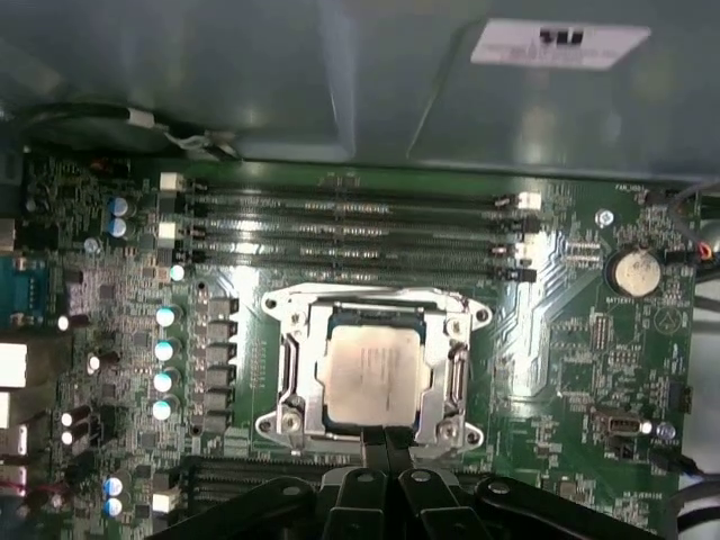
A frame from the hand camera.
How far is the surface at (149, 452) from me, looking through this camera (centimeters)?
About 20.3 cm.
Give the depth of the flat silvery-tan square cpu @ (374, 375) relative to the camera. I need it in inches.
Looks like 7.6 in.
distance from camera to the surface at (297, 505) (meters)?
Estimated at 0.102 m.
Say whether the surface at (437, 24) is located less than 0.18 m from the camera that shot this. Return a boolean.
true
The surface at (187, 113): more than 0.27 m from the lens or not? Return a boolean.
false
